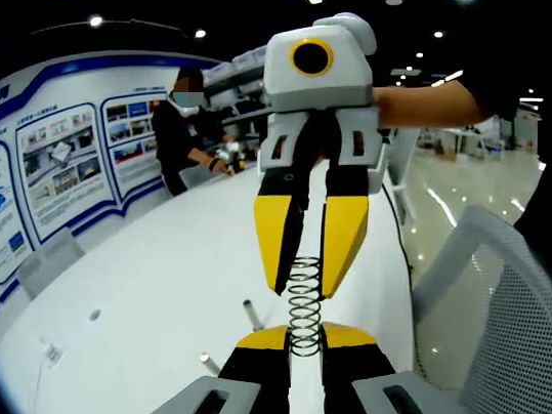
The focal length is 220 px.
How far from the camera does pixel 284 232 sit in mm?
101

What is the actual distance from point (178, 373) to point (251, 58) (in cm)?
262.9

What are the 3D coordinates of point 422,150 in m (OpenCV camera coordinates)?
(3.566, -1.496, 4.356)

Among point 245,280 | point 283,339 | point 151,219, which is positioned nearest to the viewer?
point 283,339

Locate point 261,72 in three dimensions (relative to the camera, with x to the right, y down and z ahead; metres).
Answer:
(-0.205, -1.585, 2.199)

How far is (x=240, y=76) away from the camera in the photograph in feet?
7.254

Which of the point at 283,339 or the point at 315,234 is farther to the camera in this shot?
the point at 315,234

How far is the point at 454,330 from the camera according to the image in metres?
0.162

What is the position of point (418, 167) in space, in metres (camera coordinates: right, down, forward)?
(2.639, -0.797, 3.394)

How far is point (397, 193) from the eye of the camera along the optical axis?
86.0 centimetres

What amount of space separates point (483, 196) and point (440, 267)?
3.025 metres

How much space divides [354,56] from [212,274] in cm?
43.2

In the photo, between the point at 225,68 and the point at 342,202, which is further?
the point at 225,68

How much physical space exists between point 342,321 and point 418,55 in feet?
18.527

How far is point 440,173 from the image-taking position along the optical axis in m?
2.906

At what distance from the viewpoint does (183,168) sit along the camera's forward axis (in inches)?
53.99

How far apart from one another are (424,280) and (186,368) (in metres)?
0.360

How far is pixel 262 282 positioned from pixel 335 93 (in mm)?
326

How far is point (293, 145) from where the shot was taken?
13.5 centimetres

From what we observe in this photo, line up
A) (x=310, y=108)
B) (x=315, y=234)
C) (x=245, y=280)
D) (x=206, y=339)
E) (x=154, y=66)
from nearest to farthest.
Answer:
(x=310, y=108) < (x=206, y=339) < (x=245, y=280) < (x=315, y=234) < (x=154, y=66)

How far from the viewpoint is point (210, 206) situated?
0.882 meters

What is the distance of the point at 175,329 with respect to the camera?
0.287 meters
